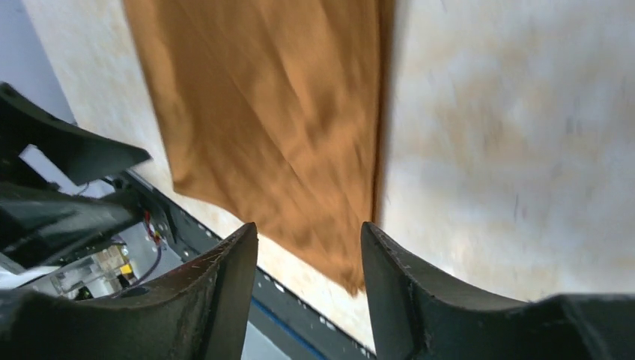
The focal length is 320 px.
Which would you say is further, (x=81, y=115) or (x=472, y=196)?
(x=81, y=115)

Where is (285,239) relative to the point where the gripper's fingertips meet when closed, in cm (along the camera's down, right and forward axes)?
(2.8, -2.3, 12.4)

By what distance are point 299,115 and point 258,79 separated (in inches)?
1.54

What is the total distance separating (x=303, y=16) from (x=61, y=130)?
23.9cm

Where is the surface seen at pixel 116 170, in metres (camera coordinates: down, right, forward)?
(-0.011, -0.190, 0.304)

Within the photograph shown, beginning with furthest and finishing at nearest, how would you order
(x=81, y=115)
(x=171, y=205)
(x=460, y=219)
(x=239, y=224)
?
1. (x=81, y=115)
2. (x=171, y=205)
3. (x=239, y=224)
4. (x=460, y=219)

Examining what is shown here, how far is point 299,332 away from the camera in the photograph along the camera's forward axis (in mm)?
347

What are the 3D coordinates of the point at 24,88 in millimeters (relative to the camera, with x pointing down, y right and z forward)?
(-175, -546, 596)

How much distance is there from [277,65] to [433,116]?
0.334 ft

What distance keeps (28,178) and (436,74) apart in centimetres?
33.8

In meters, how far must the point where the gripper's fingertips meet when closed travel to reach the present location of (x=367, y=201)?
0.057

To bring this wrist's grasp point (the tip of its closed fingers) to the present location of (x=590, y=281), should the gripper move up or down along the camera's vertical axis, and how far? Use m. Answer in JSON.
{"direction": "down", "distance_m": 0.021}

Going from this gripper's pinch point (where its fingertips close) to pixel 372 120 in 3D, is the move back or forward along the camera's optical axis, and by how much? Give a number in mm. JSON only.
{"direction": "forward", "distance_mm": 19}

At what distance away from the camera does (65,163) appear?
0.946ft

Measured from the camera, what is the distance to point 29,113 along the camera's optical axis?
0.856ft

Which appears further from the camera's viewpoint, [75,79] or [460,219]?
[75,79]

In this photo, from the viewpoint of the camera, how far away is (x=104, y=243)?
472 millimetres

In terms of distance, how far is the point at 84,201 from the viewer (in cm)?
23.1

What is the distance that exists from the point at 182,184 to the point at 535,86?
328 millimetres

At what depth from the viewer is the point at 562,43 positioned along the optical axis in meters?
0.107

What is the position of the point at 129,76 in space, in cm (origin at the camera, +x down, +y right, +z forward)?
(-11.8, -21.0, 35.9)

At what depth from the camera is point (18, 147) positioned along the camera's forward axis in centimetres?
26.2

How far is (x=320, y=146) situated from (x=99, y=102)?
0.435 meters

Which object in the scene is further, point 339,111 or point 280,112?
point 280,112

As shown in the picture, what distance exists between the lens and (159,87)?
320 millimetres

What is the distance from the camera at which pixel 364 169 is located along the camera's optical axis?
0.606 feet

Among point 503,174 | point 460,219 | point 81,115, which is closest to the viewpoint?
point 503,174
